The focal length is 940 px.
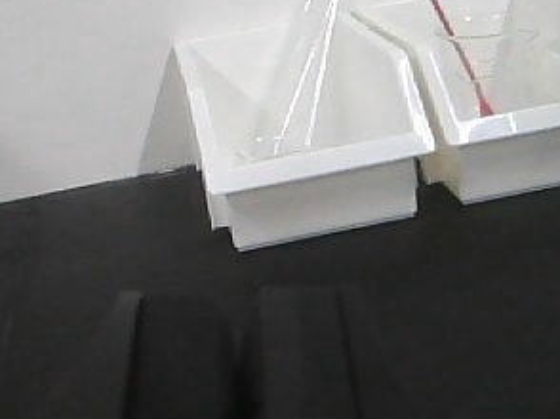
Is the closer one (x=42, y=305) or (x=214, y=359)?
(x=214, y=359)

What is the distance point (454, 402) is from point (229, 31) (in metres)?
0.444

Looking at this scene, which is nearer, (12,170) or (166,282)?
(166,282)

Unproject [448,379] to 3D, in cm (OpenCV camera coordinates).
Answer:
(8.4, 8.4, 48.6)

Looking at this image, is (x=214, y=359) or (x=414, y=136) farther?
(x=414, y=136)

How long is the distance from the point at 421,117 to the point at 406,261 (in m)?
0.099

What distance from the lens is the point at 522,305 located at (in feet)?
1.772

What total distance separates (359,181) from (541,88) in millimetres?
221

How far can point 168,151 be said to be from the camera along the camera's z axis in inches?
33.16

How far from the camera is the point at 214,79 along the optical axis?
80.6 centimetres

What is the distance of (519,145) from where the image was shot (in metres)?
0.658

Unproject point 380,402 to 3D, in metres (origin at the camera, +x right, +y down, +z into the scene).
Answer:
(0.010, 0.019, 0.094)

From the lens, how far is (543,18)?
776 mm

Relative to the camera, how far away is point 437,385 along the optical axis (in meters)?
0.484

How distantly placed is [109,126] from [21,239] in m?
0.139

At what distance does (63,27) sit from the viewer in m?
0.788

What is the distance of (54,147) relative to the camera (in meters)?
0.824

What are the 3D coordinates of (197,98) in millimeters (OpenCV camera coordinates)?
(-57, -77, 642)

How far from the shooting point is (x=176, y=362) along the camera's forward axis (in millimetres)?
101

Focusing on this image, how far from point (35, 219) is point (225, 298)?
24.8cm

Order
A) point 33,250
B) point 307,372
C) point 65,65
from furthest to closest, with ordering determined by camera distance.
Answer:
point 65,65 > point 33,250 > point 307,372

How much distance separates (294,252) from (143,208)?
17.2 cm

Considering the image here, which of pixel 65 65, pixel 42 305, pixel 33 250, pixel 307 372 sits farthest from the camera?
pixel 65 65
